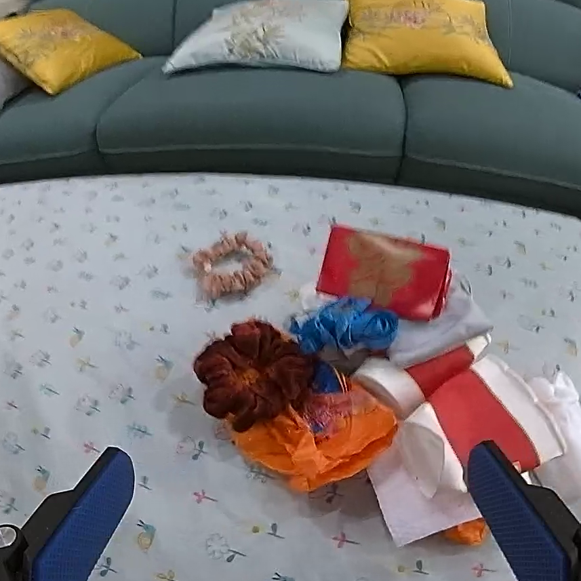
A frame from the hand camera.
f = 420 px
[request] What's the straight distance from the orange plastic bag seen at (342, 446) over to the grey cloth seen at (417, 342)?
[reply] 8.7cm.
[request] How long is the orange plastic bag seen at (342, 446) from one end to the other?
[reply] 9.0cm.
[request] depth of the orange plastic bag seen at (342, 446)
[reply] 26.0cm.
